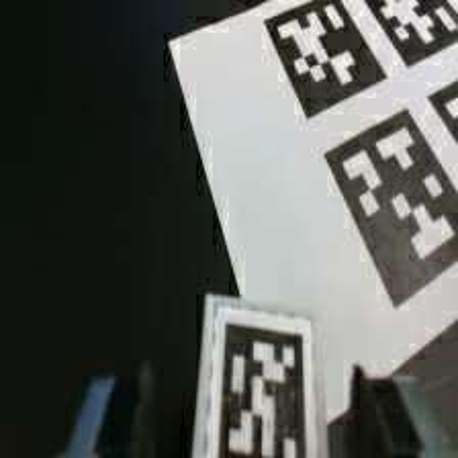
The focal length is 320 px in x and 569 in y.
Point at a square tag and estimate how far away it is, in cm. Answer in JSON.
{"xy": [326, 60], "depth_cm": 17.0}
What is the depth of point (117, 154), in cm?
14.4
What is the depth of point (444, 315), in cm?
11.9
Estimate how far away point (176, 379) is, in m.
0.109
